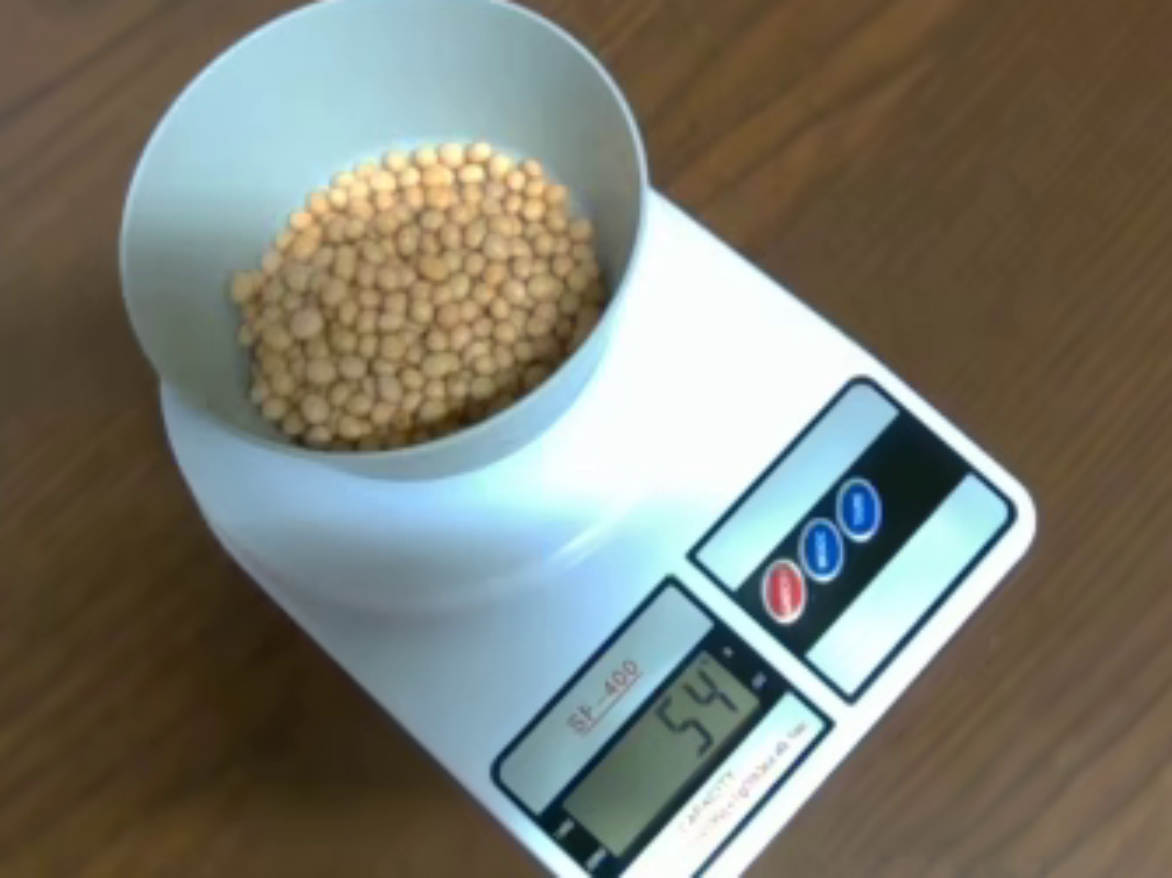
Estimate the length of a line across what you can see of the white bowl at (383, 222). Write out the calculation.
Real size ≈ 11.8 cm
Edge pixels: (136, 162), (625, 284)
Apparent size = √((625 - 136)² + (284 - 162)²) = 504 px
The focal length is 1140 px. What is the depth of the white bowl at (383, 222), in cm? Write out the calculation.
Depth = focal length · real size / apparent size = 1140 · 11.8 / 504 = 26.7 cm
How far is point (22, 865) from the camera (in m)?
0.31
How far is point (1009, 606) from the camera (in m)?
0.30
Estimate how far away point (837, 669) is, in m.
0.28
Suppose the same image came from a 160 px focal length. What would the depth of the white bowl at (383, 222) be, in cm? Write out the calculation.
Depth = focal length · real size / apparent size = 160 · 11.8 / 504 = 3.7 cm
